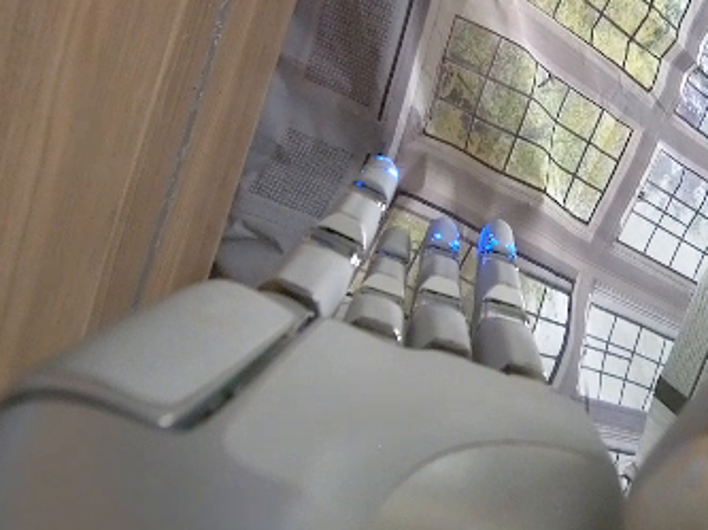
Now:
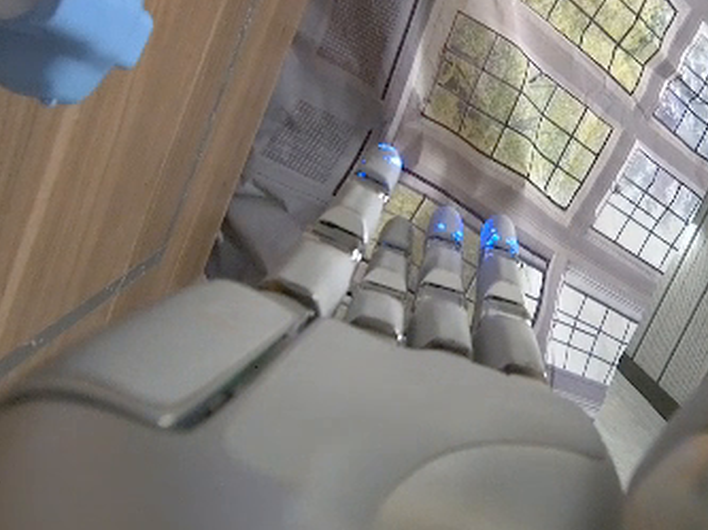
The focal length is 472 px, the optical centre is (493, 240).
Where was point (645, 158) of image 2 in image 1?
[669, 159]
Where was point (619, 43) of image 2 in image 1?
[633, 37]
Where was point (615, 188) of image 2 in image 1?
[639, 195]
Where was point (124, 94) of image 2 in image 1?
[42, 119]
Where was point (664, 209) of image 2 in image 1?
[694, 213]
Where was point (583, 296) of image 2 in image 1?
[613, 317]
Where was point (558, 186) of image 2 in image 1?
[577, 198]
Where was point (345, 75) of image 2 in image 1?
[336, 97]
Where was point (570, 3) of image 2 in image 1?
out of view
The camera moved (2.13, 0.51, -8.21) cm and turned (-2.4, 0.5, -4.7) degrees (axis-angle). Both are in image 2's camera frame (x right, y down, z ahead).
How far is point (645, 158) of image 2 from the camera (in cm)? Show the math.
In image 1: (669, 159)
Lens distortion: small, but non-square pixels can throw off triangulation
Depth by eye ≈ 90.7 cm
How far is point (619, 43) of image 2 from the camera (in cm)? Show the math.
In image 1: (633, 37)
Lens distortion: small, but non-square pixels can throw off triangulation
Depth by eye ≈ 82.5 cm
